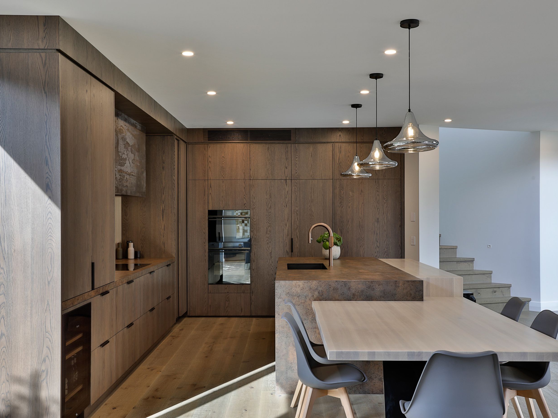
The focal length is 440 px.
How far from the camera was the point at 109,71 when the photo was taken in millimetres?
3303

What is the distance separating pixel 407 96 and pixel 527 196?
3.32m

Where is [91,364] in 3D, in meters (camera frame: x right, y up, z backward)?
(-1.31, -1.08, -3.04)

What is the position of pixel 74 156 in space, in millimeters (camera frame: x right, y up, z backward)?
(-1281, 331, -2731)

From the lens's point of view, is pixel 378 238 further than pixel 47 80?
Yes

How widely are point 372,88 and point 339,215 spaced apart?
7.65 feet

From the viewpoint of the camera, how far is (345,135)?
6051mm

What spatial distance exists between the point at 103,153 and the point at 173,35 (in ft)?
3.28

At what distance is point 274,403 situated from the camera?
3213 mm

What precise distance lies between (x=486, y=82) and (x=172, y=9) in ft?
9.17

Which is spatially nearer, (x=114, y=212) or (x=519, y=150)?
(x=114, y=212)

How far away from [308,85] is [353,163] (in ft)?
2.97

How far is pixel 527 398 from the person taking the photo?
2.69m

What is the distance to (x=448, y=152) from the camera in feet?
25.6

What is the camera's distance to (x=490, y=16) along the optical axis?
254 cm

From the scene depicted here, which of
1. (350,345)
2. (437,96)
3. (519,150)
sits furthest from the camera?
(519,150)

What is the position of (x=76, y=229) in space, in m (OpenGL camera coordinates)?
(-1.28, -0.13, -2.75)

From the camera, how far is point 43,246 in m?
2.53

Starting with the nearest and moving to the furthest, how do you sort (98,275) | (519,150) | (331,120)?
1. (98,275)
2. (331,120)
3. (519,150)

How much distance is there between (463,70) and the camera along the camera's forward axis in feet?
11.5

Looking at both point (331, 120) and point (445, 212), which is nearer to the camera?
point (331, 120)

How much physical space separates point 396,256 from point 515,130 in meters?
2.49

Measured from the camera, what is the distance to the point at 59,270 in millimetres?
2539
